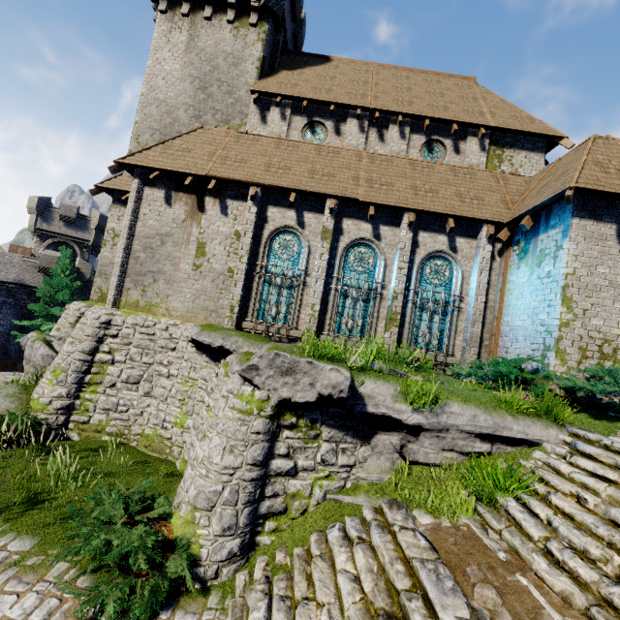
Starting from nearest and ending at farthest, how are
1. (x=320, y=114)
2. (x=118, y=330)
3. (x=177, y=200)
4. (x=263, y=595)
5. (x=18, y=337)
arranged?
1. (x=263, y=595)
2. (x=118, y=330)
3. (x=177, y=200)
4. (x=320, y=114)
5. (x=18, y=337)

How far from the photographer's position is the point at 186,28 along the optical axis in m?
16.1

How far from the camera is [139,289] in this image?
40.0 feet

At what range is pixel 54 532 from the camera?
6.12 m

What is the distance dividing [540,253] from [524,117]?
34.1 feet

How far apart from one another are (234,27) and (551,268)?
18730 millimetres

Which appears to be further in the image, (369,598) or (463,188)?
(463,188)

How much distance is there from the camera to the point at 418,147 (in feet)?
50.7

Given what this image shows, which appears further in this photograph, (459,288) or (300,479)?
(459,288)

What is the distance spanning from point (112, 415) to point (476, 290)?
1378 centimetres

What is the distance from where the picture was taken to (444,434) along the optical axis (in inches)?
268

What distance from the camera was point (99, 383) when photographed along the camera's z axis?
433 inches

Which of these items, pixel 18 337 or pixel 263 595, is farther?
pixel 18 337

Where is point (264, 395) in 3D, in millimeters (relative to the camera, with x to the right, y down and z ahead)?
(-958, 1823, 6590)

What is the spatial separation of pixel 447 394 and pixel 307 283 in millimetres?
6794

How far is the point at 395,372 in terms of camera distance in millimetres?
8250

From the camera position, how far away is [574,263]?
898 cm

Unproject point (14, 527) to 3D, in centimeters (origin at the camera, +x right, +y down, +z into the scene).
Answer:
(-580, 426, 607)

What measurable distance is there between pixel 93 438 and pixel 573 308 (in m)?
15.7

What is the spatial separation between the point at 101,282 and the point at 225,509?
13815 mm

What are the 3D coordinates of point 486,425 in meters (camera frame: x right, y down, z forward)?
(3.81, 2.50, 6.68)

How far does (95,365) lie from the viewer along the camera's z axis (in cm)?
1118

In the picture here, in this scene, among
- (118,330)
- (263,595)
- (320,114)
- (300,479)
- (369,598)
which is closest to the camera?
(369,598)
